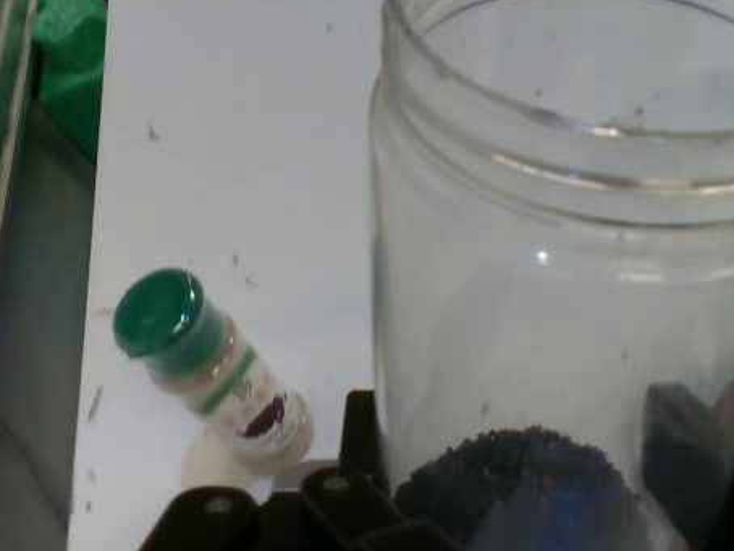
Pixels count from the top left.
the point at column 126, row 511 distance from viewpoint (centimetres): 43
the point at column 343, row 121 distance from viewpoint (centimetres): 53
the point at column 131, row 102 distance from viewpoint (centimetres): 62
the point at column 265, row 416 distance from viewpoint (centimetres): 39
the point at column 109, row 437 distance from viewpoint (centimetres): 46
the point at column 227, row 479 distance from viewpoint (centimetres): 42
